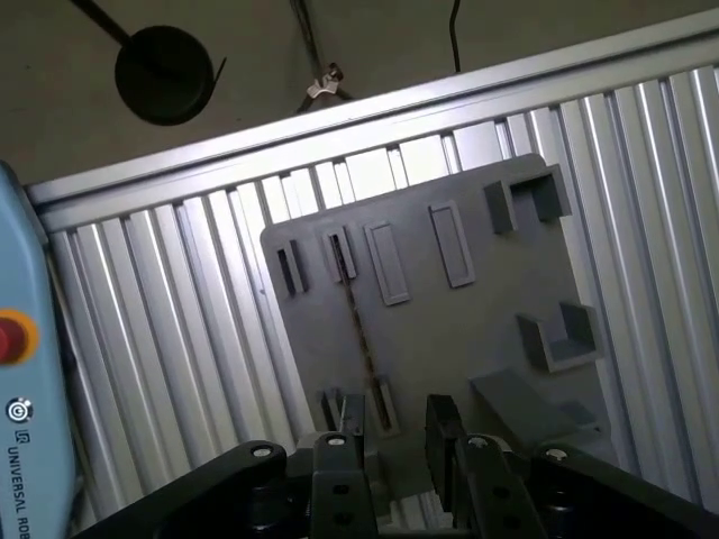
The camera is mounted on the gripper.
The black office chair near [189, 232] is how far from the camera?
Not in the image.
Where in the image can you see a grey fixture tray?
[451, 327]
